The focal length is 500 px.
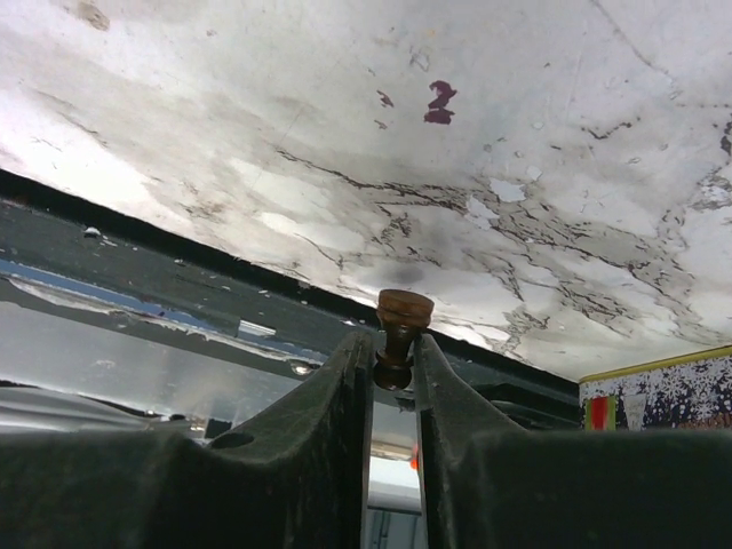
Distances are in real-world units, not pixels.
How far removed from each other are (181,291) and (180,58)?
0.132 meters

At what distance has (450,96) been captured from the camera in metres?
0.077

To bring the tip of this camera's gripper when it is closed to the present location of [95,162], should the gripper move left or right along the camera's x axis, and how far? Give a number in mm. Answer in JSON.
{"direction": "left", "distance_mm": 69}

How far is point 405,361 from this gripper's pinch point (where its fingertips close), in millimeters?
7

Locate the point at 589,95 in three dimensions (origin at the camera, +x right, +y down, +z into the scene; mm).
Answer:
(33, -26, 71)

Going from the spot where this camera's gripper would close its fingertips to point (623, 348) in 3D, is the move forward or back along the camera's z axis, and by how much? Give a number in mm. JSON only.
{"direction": "forward", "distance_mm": 20}

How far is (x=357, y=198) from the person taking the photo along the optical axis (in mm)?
111

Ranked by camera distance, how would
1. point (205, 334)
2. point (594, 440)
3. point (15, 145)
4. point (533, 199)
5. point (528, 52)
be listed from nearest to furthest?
point (594, 440) → point (528, 52) → point (533, 199) → point (15, 145) → point (205, 334)

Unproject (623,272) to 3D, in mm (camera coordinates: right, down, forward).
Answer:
(64, 0, 118)

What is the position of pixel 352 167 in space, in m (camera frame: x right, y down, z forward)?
(-0.002, -0.021, 0.100)

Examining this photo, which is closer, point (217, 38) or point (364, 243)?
point (217, 38)

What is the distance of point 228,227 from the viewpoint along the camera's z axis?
136mm

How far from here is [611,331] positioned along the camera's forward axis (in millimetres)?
156

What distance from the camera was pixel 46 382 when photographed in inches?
22.14

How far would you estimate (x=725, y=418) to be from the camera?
144mm

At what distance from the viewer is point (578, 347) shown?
17.6cm

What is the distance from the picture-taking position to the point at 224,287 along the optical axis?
0.617 feet

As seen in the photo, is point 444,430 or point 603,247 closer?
point 444,430

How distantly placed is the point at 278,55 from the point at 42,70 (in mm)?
45

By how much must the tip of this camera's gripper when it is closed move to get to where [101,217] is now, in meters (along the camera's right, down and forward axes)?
(-0.088, -0.037, 0.009)

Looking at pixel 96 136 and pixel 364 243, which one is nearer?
pixel 96 136

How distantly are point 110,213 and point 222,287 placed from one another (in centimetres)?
4.6

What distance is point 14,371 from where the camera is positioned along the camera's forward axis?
50.7 centimetres

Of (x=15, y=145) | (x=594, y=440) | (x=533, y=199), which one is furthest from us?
(x=15, y=145)

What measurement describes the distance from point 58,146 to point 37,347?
300mm

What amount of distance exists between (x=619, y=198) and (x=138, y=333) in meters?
0.238

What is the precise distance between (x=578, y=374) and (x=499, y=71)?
6.89 inches
